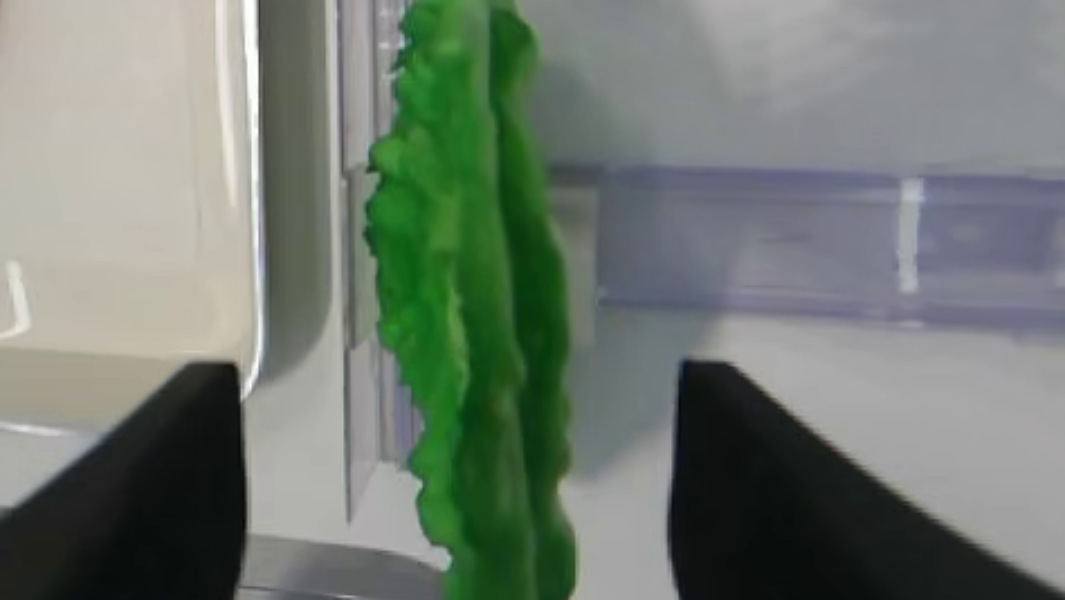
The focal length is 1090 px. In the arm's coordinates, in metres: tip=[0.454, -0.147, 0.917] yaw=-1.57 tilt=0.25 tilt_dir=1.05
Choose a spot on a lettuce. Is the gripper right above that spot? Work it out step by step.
Lettuce: pixel (477, 356)
Spot straight below the gripper: (531, 279)
Offset right in the image ≈ -0.006 m
Offset up in the image ≈ -0.008 m
Image right, in the arm's axes = (cos(yaw), sin(yaw)) = (cos(-1.57), sin(-1.57)) = (0.001, -1.000)
Image up, in the arm's axes = (-sin(yaw), cos(yaw)) = (1.000, 0.001)
Move = offset right * image right + offset up * image up = -0.006 * (0.001, -1.000) + (-0.008) * (1.000, 0.001) = (-0.008, 0.006) m
New position = tip + move = (0.454, -0.147) + (-0.008, 0.006) = (0.446, -0.141) m
Distance to move = sqrt((-0.008)^2 + 0.006^2) = 0.010 m
Lined up (within 0.02 m)? 0.010 < 0.02, so yes
